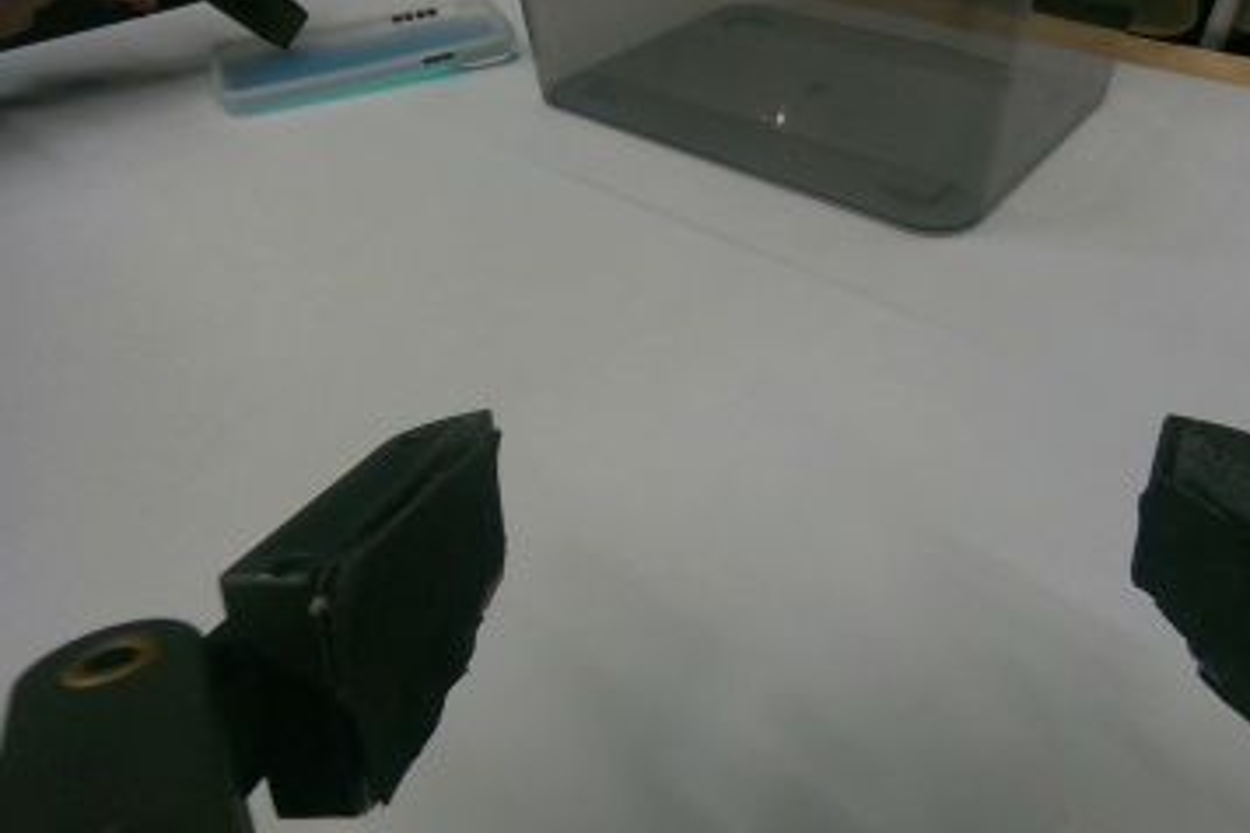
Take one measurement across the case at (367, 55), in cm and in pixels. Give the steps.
Physical span ≈ 14.5 cm
Edge pixels: (219, 81), (509, 31)
Apparent span = √((509 − 219)² + (81 − 31)²) = 294 px
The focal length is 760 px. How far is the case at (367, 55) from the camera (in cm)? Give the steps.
Depth = focal length × physical span ÷ apparent span = 760 × 14.5 ÷ 294 = 37.5 cm
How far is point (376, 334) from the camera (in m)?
0.243
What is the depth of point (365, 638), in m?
0.065
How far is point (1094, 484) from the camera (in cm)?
19.0
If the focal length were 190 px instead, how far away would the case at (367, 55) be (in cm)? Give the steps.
Depth = focal length × physical span ÷ apparent span = 190 × 14.5 ÷ 294 = 9.4 cm
